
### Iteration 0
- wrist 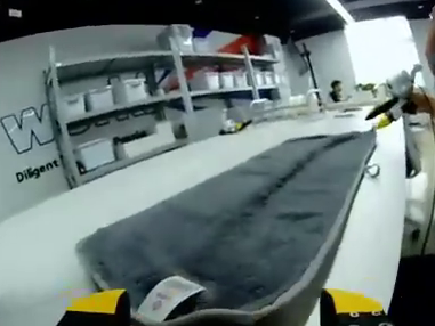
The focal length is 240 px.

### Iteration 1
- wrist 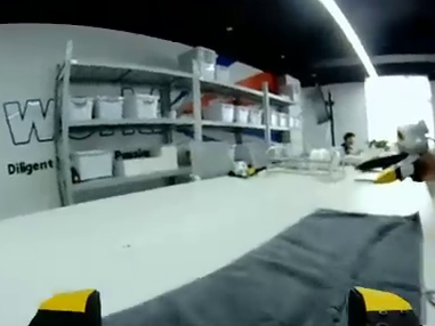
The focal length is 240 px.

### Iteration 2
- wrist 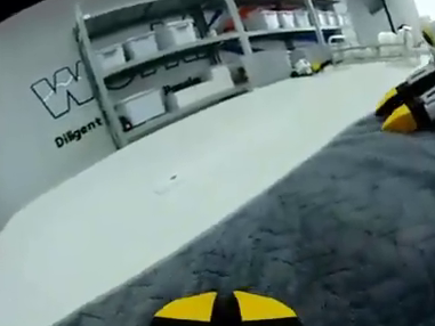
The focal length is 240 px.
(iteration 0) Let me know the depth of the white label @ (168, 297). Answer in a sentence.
Seen from the camera, the white label @ (168, 297) lies at a depth of 156 millimeters.
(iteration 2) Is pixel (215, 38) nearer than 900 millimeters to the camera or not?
nope
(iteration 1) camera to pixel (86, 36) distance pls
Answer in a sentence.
Pixel (86, 36) is at a depth of 2329 millimeters.
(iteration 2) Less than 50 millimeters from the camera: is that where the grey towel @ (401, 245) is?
nope
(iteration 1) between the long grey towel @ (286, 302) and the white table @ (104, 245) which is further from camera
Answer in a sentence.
Ranking the long grey towel @ (286, 302) and the white table @ (104, 245) by depth, the farther comes out as the white table.
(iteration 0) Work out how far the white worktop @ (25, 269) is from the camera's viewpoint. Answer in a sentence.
Looking through the camera, the white worktop @ (25, 269) is about 272 millimeters away.
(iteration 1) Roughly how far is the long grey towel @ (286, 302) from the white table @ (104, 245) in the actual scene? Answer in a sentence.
The 3D distance between the long grey towel @ (286, 302) and the white table @ (104, 245) comes to 400 millimeters.
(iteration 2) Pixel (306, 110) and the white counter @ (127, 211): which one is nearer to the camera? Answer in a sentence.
For pixel (306, 110) versus the white counter @ (127, 211), closer to the camera is the white counter @ (127, 211).
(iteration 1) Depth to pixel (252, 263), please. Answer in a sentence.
The image puts pixel (252, 263) at a depth of 357 millimeters.
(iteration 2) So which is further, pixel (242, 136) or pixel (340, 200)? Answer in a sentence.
Between pixel (242, 136) and pixel (340, 200), the greater distance from the camera belongs to pixel (242, 136).
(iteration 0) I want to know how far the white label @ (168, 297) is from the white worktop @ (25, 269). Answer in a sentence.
The real-world distance between the white label @ (168, 297) and the white worktop @ (25, 269) is approximately 308 millimeters.
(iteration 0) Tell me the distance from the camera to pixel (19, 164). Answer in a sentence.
Pixel (19, 164) lies at roughly 1941 millimeters from the camera.
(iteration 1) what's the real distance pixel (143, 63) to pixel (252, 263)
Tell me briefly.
Straight-line distance, pixel (143, 63) to pixel (252, 263): 3166 millimeters.
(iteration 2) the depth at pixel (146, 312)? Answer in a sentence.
Pixel (146, 312) is at a depth of 114 millimeters.
